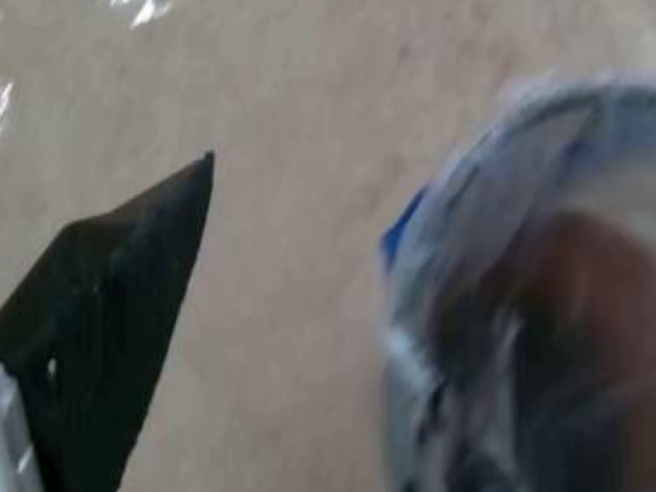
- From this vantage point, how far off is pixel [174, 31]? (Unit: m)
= 0.577
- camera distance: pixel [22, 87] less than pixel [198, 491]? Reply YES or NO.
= NO
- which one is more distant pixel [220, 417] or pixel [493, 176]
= pixel [220, 417]
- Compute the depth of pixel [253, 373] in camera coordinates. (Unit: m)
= 0.506
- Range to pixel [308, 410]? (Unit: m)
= 0.498
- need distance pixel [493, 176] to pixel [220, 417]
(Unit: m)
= 0.301
